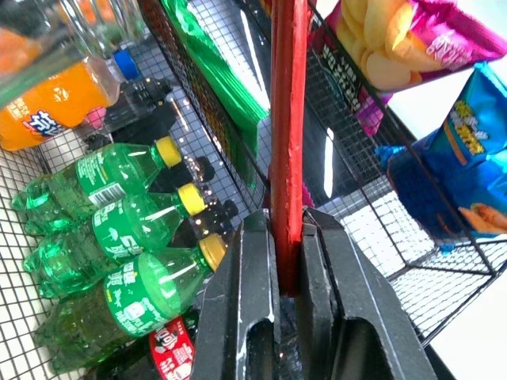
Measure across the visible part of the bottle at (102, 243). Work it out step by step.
Actual span ~ 15.0 cm
Endpoints: (39, 276), (199, 193)
Span in the image = sqrt((199 - 39)**2 + (276 - 193)**2) = 180 px
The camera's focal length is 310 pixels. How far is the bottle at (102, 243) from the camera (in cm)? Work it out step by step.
Distance from the camera = focal length * actual span / span in the image = 310 * 15.0 / 180 = 25.8 cm
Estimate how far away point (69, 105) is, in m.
0.30
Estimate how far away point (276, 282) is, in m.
0.07
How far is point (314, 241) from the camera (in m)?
0.08
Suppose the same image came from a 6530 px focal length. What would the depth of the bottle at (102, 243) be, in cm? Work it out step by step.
Distance from the camera = focal length * actual span / span in the image = 6530 * 15.0 / 180 = 544.2 cm
